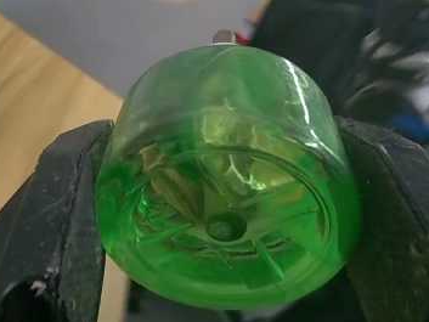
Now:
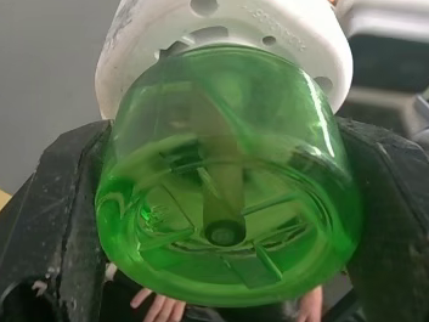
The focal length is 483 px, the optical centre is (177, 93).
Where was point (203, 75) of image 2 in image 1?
moved
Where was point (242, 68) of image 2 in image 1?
moved
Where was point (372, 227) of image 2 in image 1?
on the gripper
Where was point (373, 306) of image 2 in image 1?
on the gripper
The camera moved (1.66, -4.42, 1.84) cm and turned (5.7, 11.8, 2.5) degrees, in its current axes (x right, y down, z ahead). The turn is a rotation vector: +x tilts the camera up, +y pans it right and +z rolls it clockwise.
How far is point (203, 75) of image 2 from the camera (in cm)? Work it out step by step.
In image 1: it moved, so can't triangulate
Estimated depth ~ 8.3 cm
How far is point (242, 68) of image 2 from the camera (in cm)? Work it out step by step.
In image 1: it moved, so can't triangulate
Estimated depth ~ 8.4 cm
